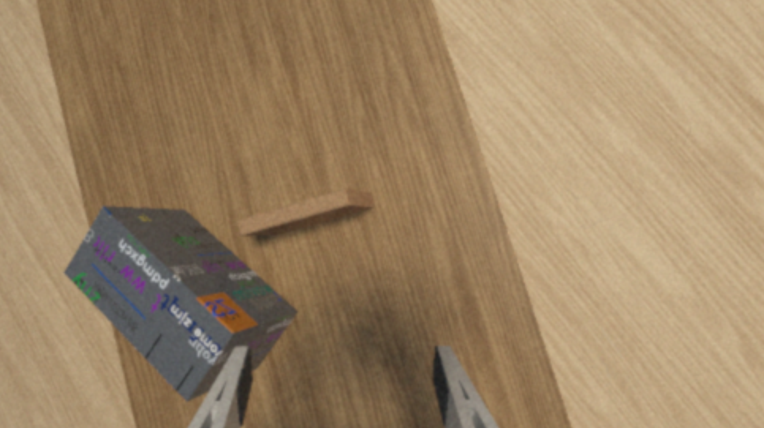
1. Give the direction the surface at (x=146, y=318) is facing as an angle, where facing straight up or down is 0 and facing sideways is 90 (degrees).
0 deg.
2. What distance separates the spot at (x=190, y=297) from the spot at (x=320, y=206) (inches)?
3.1in.
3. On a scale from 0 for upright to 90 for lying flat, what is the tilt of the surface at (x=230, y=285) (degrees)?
0 deg.
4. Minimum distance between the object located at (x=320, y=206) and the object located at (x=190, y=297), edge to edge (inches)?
1.1in.
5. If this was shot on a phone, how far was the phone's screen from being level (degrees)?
17 deg.
